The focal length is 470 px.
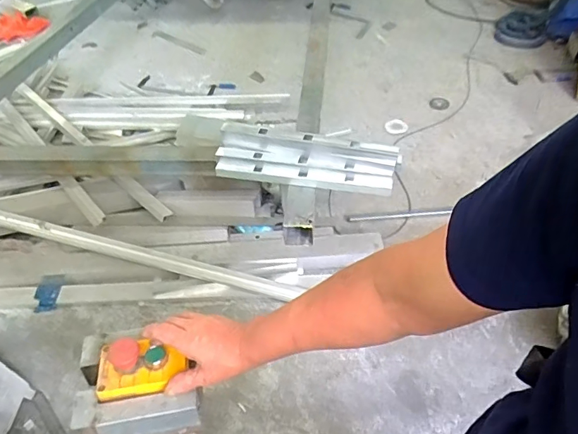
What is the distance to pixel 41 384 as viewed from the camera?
142.2 cm

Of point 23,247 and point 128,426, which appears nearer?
point 128,426

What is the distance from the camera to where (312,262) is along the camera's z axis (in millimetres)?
1668

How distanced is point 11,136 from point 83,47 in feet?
2.678

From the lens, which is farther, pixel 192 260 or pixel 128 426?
pixel 192 260

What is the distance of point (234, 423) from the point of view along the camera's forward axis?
134.0 cm

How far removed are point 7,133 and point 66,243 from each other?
0.748m

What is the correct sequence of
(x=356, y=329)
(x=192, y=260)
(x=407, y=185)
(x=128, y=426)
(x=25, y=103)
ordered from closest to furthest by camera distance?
(x=356, y=329) → (x=128, y=426) → (x=192, y=260) → (x=407, y=185) → (x=25, y=103)

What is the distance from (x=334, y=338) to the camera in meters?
0.475

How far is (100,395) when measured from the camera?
0.574 metres

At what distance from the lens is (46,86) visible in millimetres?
2438

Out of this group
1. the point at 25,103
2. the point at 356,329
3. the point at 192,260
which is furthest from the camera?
the point at 25,103

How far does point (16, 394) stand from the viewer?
1327 mm

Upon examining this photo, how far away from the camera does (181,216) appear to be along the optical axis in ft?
5.720

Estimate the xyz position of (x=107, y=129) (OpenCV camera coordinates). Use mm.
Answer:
(-837, -403, 2149)

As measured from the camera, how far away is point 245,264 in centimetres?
162.8

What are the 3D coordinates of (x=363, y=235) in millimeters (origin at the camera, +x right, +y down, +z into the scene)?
(278, 67, 1735)

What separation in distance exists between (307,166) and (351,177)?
0.128m

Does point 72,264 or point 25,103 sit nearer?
point 72,264

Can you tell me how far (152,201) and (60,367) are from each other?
24.42 inches

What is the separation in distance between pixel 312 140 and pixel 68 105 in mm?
1430

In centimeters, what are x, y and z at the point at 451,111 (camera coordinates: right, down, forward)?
(81.2, -52.7, 233.7)

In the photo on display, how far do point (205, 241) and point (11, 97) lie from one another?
1.265m
